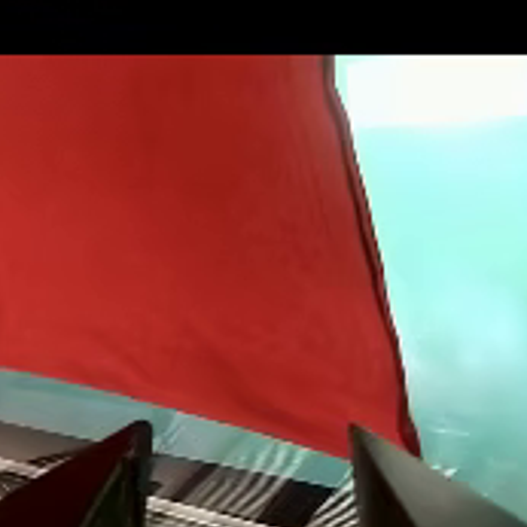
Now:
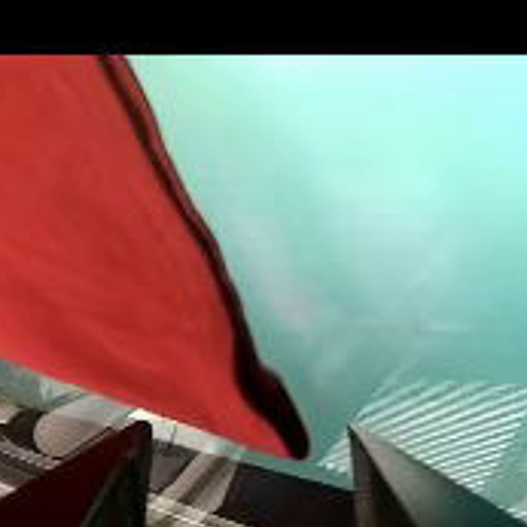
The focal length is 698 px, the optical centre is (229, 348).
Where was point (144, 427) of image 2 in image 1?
on the gripper
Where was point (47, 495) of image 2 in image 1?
on the gripper
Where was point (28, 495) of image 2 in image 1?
on the gripper
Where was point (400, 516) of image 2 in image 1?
on the gripper
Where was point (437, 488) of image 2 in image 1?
on the gripper
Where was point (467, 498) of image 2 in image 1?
on the gripper
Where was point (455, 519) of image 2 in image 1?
on the gripper
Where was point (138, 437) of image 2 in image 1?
on the gripper
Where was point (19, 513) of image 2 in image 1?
on the gripper
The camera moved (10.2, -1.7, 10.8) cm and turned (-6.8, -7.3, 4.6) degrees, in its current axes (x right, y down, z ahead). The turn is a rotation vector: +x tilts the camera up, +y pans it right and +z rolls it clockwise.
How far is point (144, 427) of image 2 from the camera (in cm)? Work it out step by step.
Match in image 1: it moves with the camera, so can't triangulate
Estimated depth ≈ 16.0 cm
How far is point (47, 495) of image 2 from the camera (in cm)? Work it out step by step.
Match in image 1: it moves with the camera, so can't triangulate
Estimated depth ≈ 12.0 cm
